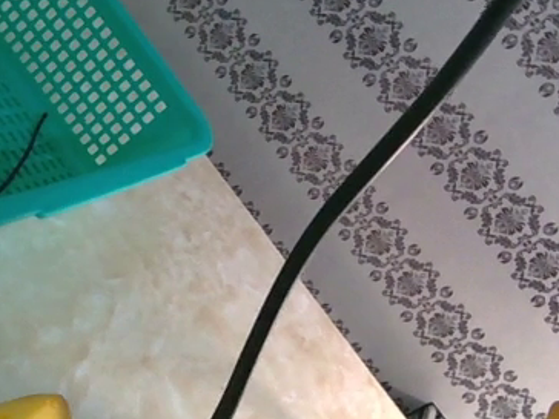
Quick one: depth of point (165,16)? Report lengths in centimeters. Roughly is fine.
72 cm
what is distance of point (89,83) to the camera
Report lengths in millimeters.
493 mm
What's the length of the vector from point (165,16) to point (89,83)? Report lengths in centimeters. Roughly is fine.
26 cm
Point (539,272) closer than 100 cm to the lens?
Yes
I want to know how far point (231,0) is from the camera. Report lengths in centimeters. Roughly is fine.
68 cm
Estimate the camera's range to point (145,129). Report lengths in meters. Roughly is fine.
0.49 m
